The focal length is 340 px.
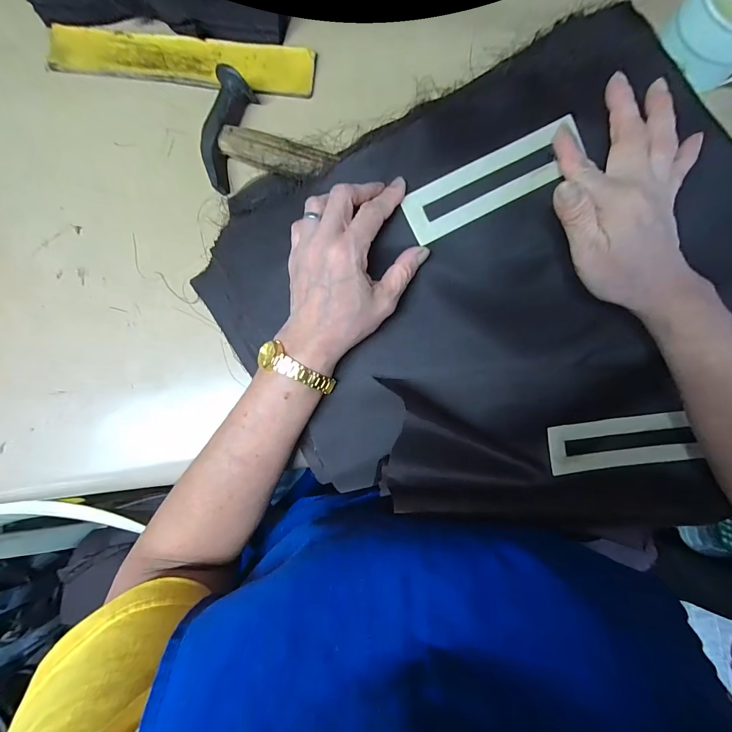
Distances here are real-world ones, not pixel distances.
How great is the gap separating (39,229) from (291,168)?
10.19 inches

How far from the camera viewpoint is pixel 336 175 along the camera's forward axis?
0.293 meters

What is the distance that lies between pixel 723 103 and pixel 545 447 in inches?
15.60

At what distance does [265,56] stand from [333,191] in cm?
22.1

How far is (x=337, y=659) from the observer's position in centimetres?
15.4

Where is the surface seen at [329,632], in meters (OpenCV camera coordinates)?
(-0.018, 0.127, 0.161)

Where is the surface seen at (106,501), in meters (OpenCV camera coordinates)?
(-0.387, 0.202, 0.501)

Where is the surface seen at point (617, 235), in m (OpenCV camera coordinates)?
(0.177, -0.092, 0.236)

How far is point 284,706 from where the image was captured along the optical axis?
139 millimetres

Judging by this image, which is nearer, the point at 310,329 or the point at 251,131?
the point at 310,329

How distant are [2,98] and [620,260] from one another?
0.589 metres

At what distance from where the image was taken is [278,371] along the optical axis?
0.262 m

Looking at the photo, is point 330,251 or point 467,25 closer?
point 330,251

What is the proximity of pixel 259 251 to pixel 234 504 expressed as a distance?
0.218 meters

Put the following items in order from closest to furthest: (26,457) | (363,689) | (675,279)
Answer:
(363,689) → (675,279) → (26,457)

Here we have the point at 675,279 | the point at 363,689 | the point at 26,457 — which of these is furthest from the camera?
the point at 26,457

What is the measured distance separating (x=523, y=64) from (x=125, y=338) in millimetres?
468

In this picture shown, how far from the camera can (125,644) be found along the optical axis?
0.186 metres

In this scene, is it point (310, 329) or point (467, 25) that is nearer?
point (310, 329)

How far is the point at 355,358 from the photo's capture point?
289 mm

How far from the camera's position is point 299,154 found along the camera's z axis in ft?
1.030

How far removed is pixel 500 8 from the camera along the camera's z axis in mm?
345

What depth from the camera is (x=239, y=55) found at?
0.346 meters
